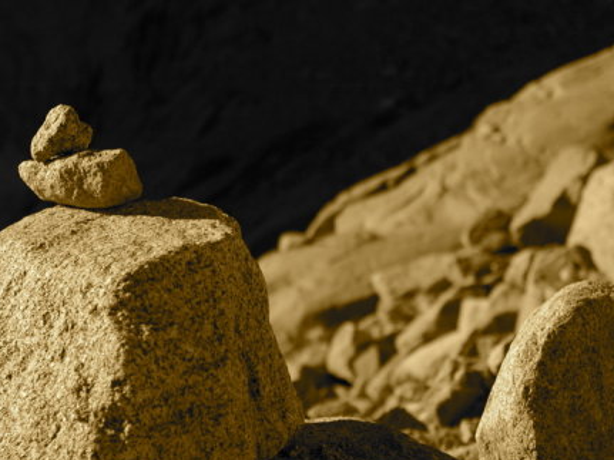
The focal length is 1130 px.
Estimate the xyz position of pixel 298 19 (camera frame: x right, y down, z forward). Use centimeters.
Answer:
(-8, -186, 998)

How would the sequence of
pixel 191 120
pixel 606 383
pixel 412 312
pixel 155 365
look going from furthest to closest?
1. pixel 191 120
2. pixel 412 312
3. pixel 606 383
4. pixel 155 365

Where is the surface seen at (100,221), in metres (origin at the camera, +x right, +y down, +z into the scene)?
(-0.51, -0.02, 2.77)

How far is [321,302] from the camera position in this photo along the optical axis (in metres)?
6.20

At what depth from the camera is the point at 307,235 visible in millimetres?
7181

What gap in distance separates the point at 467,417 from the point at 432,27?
556 centimetres

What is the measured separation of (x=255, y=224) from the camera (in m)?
8.16

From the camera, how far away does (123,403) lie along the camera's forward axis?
7.60 ft

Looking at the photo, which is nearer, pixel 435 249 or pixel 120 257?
pixel 120 257

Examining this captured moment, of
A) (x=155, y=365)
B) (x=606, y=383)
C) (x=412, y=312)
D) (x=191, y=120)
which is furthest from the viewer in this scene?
(x=191, y=120)

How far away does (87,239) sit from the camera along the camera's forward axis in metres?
2.64

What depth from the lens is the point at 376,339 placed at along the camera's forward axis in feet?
18.8

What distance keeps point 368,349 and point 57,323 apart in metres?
3.31

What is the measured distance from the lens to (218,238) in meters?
2.56

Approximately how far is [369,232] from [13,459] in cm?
460

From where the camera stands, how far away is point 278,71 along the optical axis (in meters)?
9.62

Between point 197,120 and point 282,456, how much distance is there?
692 centimetres

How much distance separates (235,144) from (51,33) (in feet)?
7.11

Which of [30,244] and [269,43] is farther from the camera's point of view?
[269,43]

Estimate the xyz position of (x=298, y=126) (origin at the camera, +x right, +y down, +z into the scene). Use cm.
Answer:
(-7, -83, 907)

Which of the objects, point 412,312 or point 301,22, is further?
point 301,22

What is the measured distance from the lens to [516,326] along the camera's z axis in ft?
16.5

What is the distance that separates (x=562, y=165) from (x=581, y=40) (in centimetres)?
259
